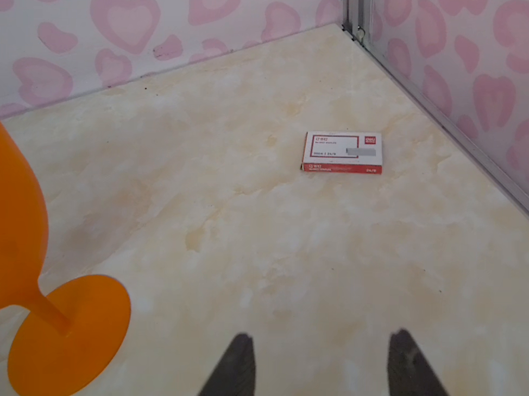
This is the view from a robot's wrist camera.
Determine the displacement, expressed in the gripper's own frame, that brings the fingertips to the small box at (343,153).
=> 2.6 centimetres right, 6.3 centimetres down, 22.3 centimetres forward
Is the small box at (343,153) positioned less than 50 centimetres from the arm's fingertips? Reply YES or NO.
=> YES
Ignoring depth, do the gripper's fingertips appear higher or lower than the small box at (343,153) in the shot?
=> lower
